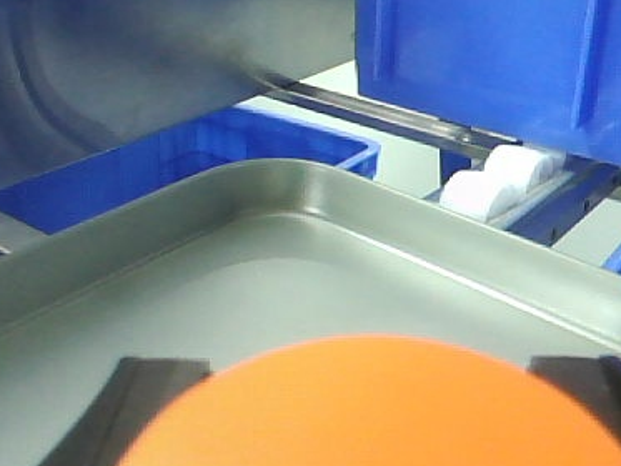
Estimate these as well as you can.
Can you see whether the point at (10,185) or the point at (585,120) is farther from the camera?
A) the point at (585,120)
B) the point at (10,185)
B

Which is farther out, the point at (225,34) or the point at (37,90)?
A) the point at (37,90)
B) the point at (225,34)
B

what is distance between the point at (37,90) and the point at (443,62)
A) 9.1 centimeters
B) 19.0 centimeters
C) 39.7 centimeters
B

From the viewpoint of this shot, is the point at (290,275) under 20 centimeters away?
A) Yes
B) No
B

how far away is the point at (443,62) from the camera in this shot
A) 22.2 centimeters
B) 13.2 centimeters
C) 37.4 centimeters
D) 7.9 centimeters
C

